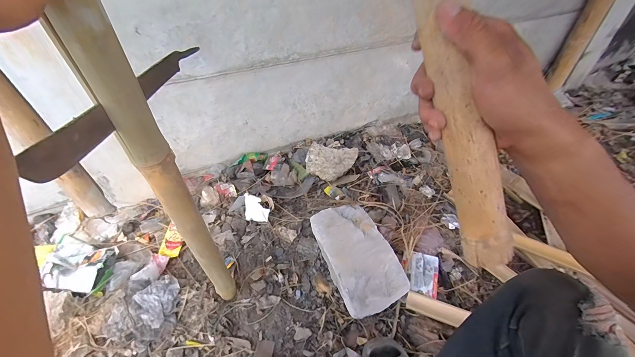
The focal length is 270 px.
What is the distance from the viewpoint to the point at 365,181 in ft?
3.94

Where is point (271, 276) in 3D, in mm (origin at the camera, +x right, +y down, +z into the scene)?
(-149, 318, 892)

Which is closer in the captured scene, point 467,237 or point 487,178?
point 487,178

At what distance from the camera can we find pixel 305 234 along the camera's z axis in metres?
1.01

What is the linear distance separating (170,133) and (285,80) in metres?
0.50

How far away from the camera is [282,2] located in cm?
90.2

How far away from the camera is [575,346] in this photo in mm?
353

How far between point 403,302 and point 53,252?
1209 mm

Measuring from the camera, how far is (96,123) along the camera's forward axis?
0.34 m

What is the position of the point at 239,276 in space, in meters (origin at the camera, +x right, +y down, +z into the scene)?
(-0.262, 0.328, 0.915)

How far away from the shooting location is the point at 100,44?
0.29m

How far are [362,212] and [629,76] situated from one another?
7.226 feet

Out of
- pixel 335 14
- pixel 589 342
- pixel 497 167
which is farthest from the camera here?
pixel 335 14

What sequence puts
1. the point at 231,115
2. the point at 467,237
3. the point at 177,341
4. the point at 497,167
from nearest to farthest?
the point at 497,167 < the point at 467,237 < the point at 177,341 < the point at 231,115

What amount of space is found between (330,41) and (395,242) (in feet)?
2.58

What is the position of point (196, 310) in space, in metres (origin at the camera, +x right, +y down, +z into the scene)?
(-0.369, 0.400, 0.831)

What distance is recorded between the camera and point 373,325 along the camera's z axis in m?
0.79

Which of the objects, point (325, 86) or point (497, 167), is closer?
point (497, 167)

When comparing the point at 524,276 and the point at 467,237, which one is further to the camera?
the point at 524,276

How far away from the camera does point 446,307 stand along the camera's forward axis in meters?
0.78

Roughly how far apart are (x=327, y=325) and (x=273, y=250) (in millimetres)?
309

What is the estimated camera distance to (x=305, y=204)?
113.4 cm

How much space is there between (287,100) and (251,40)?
0.28 meters
